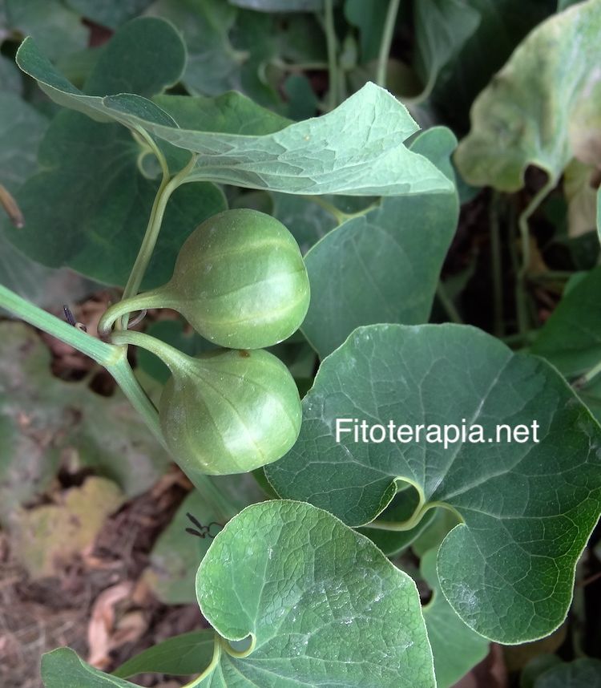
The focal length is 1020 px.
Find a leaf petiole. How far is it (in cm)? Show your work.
Position in the image: (154, 220)
Opposite edges: (122, 328), (192, 155)
Size in pixels = sqrt((192 - 122)^2 + (328 - 155)^2) = 187 px
Physical size ≈ 3.6 cm
Distance from the camera = focal length * physical size / size in pixels = 1020 * 3.6 / 187 = 19.6 cm
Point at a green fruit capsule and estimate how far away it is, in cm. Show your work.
Position in the image: (234, 282)
Opposite edges: (102, 317), (304, 268)
Size in pixels = sqrt((304 - 102)^2 + (317 - 268)^2) = 208 px
Physical size ≈ 3.8 cm
Distance from the camera = focal length * physical size / size in pixels = 1020 * 3.8 / 208 = 18.6 cm
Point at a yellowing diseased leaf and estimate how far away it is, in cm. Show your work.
Position in the image: (63, 526)
Opposite edges: (19, 558), (116, 485)
Size in pixels = sqrt((116 - 19)^2 + (558 - 485)^2) = 121 px
Physical size ≈ 3.9 cm
Distance from the camera = focal length * physical size / size in pixels = 1020 * 3.9 / 121 = 32.9 cm
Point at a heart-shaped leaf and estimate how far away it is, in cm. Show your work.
Position in the image: (280, 153)
Opposite edges: (20, 66), (449, 182)
Size in pixels = sqrt((449 - 20)^2 + (182 - 66)^2) = 444 px
Physical size ≈ 7.9 cm
Distance from the camera = focal length * physical size / size in pixels = 1020 * 7.9 / 444 = 18.1 cm
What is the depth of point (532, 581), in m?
0.208
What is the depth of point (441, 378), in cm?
22.7
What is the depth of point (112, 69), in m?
0.257
